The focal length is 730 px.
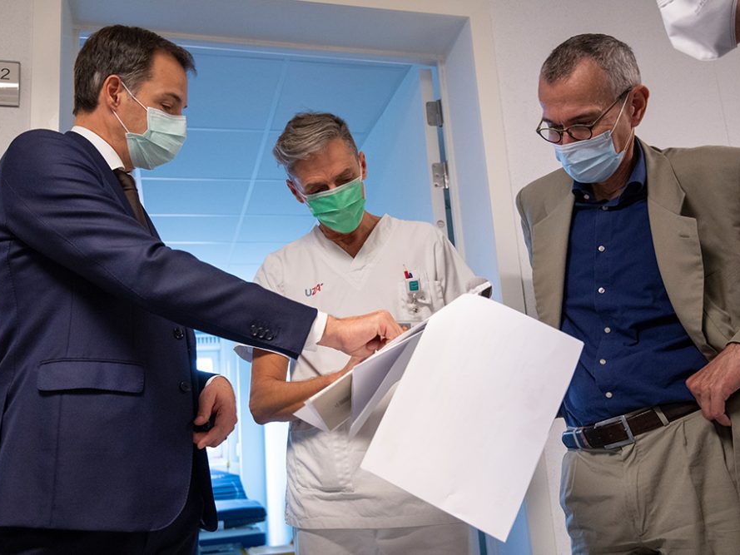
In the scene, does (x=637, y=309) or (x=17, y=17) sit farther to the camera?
(x=17, y=17)

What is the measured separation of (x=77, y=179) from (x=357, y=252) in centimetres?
77

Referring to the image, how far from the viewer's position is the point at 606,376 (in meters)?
1.41

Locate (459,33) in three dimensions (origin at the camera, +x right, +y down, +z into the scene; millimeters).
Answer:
(303, -823, 2461)

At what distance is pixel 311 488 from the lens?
1.53m

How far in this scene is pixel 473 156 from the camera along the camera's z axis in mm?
2340

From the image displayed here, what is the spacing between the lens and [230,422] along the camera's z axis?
4.31 ft

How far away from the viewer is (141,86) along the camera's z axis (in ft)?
4.52

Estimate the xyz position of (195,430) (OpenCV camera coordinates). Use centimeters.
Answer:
(-30, 27, 126)

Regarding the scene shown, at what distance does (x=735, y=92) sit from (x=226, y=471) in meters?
7.27

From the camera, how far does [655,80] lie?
2.51 m

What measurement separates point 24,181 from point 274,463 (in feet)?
22.3

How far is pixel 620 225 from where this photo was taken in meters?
1.51

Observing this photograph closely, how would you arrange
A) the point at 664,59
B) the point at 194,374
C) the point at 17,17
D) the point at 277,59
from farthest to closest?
the point at 277,59
the point at 664,59
the point at 17,17
the point at 194,374

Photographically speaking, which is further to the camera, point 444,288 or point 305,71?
point 305,71

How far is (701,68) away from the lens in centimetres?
255

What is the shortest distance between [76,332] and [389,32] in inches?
67.1

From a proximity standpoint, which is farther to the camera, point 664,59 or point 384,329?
point 664,59

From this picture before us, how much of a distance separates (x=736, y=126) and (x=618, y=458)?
1619 mm

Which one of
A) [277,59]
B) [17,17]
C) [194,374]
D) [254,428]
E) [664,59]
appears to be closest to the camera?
[194,374]

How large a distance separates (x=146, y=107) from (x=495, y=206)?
3.83 feet

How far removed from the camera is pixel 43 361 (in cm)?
104

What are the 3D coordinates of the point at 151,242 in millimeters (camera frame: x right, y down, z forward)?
(-326, -52, 1075)
